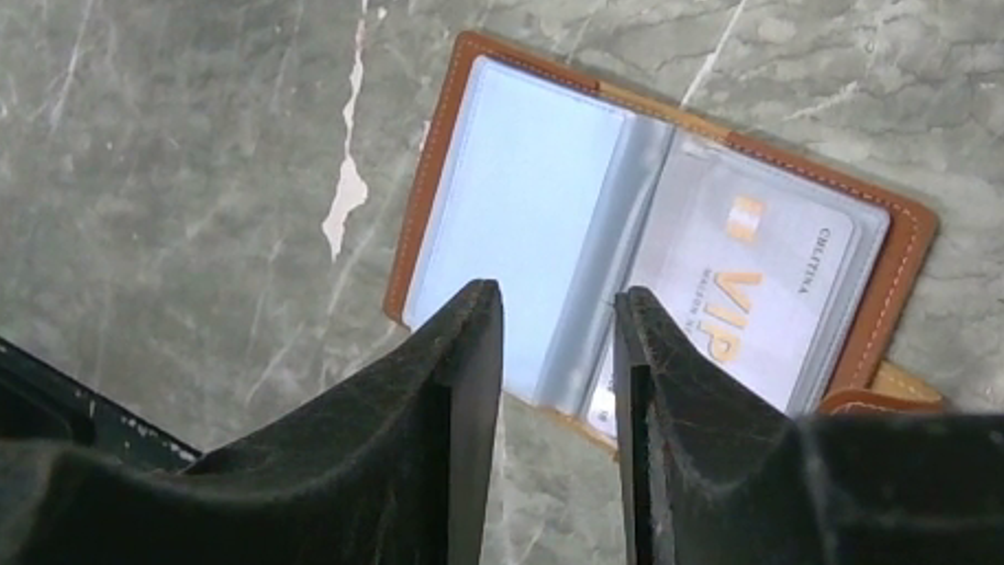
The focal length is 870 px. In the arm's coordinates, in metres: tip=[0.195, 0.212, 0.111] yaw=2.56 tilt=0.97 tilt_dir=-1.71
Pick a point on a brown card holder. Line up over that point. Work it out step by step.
Brown card holder: at (868, 383)
Where the gripper would land: (762, 250)
Offset right in the picture ≈ 0.026 m
Offset up in the picture ≈ -0.033 m
Picture right, in the arm's axes = (cos(yaw), sin(yaw)) = (cos(2.56), sin(2.56)) = (-0.836, 0.549)
Picture up, in the arm's axes = (-sin(yaw), cos(yaw)) = (-0.549, -0.836)
Move = offset right × picture right + offset up × picture up = 0.026 × (-0.836, 0.549) + (-0.033) × (-0.549, -0.836) = (-0.004, 0.042) m
Target = tip + move = (0.195, 0.212) + (-0.004, 0.042) = (0.191, 0.254) m
Distance to move = √((-0.004)² + 0.042²) = 0.042 m
Lined up already (within 0.02 m)? 0.042 ≥ 0.02, so no
